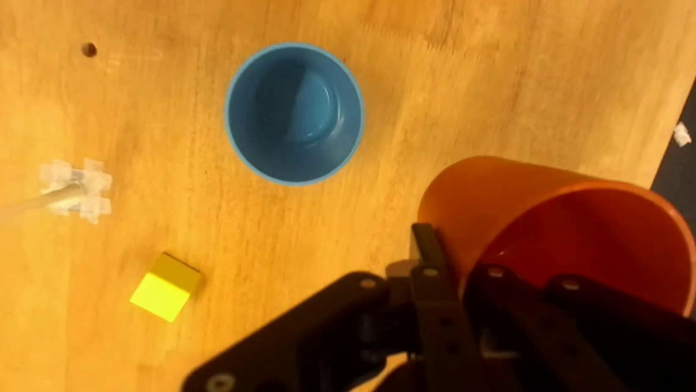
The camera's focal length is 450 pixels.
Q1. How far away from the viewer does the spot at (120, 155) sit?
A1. 32.5 cm.

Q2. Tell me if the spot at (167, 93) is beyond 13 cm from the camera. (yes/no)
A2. Yes.

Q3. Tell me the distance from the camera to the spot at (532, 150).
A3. 35.5 cm.

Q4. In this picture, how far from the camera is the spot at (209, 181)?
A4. 33.7 cm.

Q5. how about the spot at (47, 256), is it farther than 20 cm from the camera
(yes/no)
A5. Yes.

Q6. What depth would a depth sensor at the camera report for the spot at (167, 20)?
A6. 30.2 cm.

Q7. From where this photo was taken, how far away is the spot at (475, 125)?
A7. 34.5 cm.

